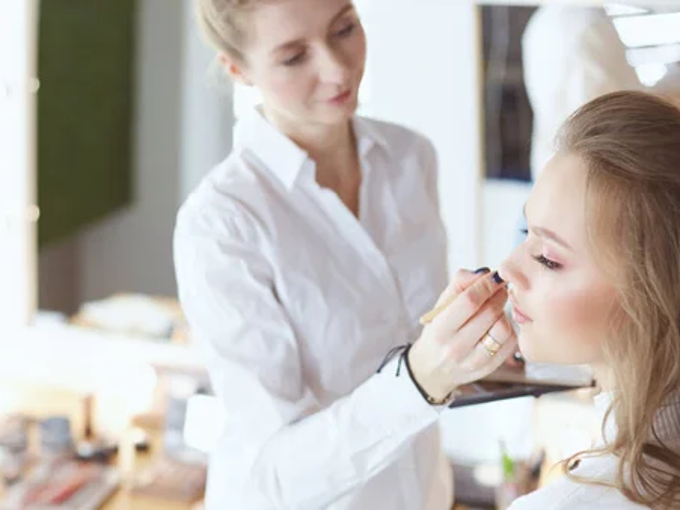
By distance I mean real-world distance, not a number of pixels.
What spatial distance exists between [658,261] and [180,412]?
3.86 feet

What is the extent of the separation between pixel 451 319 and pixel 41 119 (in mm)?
1327

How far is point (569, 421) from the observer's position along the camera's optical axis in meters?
1.82

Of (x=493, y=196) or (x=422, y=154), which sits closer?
(x=422, y=154)

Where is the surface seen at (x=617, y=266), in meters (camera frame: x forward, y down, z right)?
(0.93, 0.01, 0.25)

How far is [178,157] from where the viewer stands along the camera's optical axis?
197 centimetres

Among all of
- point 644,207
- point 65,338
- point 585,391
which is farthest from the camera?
point 65,338

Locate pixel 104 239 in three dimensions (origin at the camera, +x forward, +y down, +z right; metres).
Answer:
(2.05, -0.03, -0.47)

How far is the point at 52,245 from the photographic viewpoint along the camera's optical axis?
2112mm

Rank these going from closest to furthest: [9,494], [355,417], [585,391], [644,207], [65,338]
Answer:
[644,207] < [355,417] < [585,391] < [9,494] < [65,338]

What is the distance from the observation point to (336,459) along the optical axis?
115cm

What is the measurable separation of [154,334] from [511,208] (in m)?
0.77

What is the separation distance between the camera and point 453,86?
178cm

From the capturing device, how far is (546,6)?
5.32 ft

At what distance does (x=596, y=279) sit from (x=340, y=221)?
0.45 m

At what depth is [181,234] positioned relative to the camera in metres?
1.24

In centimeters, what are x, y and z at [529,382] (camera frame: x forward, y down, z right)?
(127, 16, 24)

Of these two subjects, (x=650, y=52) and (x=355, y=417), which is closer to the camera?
(x=355, y=417)

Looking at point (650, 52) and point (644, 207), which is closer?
point (644, 207)

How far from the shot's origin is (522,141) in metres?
1.72

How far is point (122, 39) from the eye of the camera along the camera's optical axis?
77.3 inches

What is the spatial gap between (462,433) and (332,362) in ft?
2.41

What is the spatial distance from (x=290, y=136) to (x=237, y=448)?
0.41 meters
